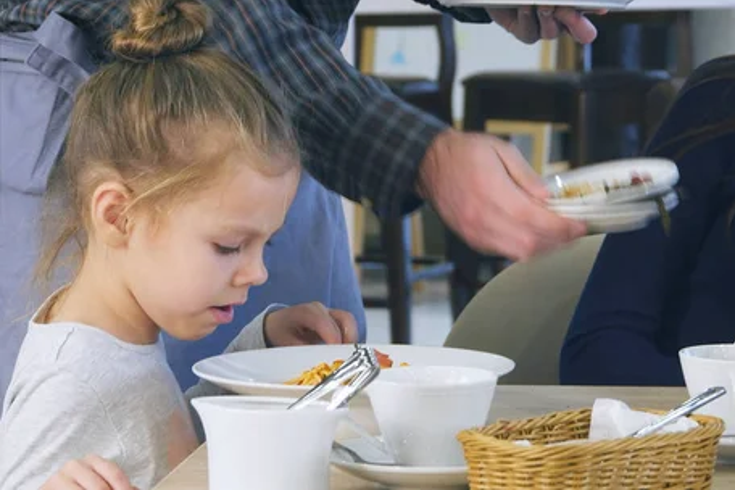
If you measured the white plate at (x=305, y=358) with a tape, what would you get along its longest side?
Roughly 29 cm
